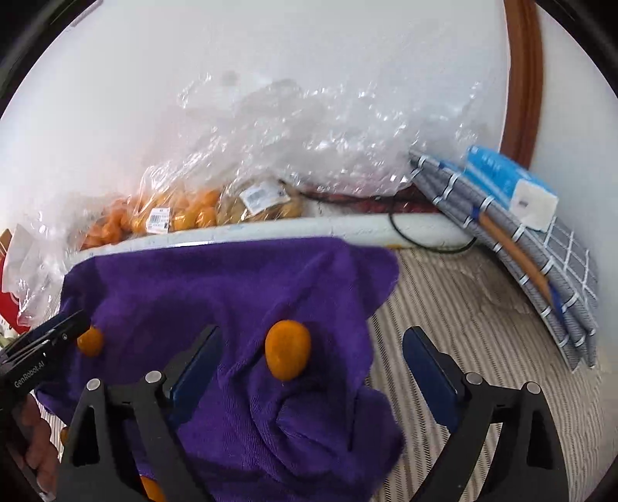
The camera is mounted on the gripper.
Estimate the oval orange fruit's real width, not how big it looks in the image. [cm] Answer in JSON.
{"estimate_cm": 3.1}
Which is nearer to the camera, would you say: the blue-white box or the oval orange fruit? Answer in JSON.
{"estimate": "oval orange fruit"}
